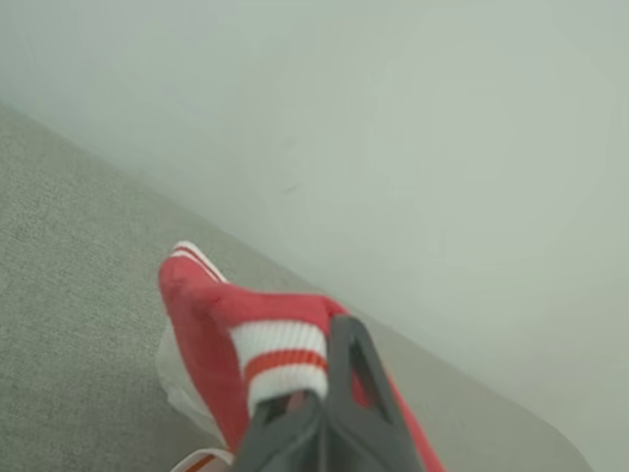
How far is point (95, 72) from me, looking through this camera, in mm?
508 millimetres.
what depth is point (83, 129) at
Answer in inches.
Roughly 20.9 inches.
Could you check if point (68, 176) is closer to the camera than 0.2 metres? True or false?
False
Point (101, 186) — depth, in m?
That's 0.380 metres.
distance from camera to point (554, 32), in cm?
Close to 55.6 centimetres.
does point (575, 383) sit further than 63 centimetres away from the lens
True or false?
True
